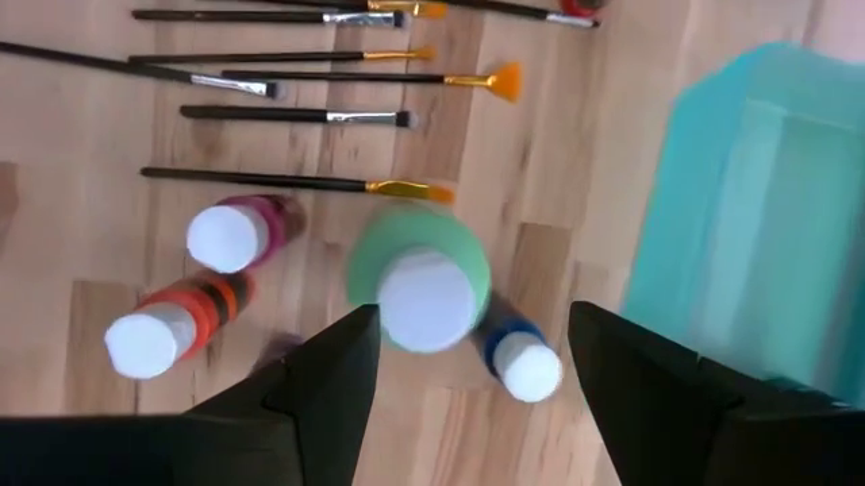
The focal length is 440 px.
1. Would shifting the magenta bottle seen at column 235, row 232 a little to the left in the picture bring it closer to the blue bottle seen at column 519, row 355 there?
No
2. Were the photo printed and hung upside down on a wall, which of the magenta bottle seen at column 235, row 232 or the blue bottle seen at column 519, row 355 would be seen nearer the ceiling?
The blue bottle
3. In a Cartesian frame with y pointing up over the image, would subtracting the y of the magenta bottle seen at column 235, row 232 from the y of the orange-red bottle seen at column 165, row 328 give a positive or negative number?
Negative
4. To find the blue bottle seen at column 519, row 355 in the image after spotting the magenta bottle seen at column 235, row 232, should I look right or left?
Right
